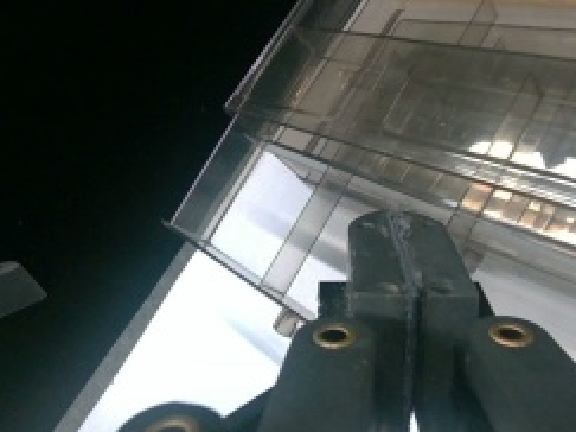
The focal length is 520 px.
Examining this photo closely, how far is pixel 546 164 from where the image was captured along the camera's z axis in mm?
166

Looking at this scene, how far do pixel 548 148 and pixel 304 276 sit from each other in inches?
7.91

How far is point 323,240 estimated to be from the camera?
350 mm

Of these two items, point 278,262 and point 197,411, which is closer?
point 197,411

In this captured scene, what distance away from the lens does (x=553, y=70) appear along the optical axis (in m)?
0.182

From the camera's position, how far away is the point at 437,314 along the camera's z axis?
0.076 metres

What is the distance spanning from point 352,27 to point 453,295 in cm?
25.6

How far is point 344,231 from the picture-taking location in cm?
34.1

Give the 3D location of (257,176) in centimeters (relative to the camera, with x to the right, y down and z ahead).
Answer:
(-2.3, -3.1, 41.8)

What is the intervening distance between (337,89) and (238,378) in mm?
192

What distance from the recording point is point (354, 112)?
0.245 m

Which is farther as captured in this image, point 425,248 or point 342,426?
point 425,248

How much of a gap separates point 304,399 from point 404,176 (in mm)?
169

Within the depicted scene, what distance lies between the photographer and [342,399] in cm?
6.0

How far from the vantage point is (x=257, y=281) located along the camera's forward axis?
0.777 feet

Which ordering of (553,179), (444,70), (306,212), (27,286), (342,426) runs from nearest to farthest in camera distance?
1. (342,426)
2. (553,179)
3. (444,70)
4. (306,212)
5. (27,286)

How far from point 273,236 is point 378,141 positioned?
0.550 feet

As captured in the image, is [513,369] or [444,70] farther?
[444,70]

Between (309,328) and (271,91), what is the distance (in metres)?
0.229

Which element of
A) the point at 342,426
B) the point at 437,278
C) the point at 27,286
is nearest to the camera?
the point at 342,426

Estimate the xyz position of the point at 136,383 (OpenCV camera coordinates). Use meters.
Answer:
(-0.109, 0.122, 0.387)

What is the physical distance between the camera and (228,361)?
346 mm

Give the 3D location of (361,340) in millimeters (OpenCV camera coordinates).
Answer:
(10, 17, 71)
